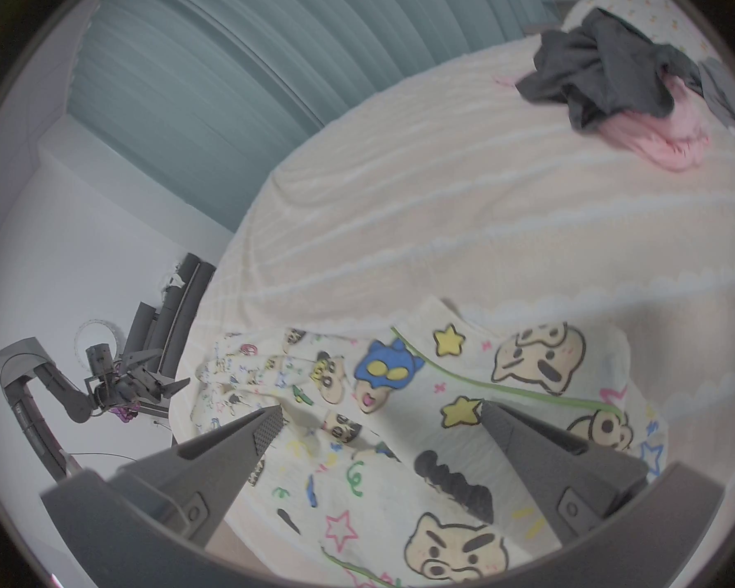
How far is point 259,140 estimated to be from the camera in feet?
4.145

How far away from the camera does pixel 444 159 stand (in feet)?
0.818

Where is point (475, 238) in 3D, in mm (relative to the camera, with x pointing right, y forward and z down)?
(95, 172, -50)

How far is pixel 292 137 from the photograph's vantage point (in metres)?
1.254

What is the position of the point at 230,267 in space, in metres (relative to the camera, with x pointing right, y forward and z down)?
(-0.462, 0.649, -0.092)

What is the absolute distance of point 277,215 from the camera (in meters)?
0.555

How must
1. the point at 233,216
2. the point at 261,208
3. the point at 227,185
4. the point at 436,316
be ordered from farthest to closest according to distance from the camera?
the point at 233,216, the point at 227,185, the point at 261,208, the point at 436,316

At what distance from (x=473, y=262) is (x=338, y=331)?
143 millimetres

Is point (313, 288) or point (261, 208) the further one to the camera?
point (261, 208)

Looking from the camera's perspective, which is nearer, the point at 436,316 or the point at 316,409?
the point at 436,316

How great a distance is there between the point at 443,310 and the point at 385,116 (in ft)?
1.996

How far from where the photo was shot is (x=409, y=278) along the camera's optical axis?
0.635ft

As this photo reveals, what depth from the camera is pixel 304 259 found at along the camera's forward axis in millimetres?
337

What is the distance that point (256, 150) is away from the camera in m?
1.337

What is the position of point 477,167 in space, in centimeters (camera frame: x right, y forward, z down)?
(12.6, 20.9, -14.8)

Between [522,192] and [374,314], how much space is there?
18.5 cm

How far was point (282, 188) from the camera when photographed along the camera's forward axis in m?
0.697

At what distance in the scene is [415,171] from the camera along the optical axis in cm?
27.5

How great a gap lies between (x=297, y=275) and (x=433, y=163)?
0.260 m

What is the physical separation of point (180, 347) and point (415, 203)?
2322 mm

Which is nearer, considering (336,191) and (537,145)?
(537,145)

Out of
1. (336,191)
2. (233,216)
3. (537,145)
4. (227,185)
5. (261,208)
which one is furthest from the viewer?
(233,216)

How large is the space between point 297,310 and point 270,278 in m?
0.146
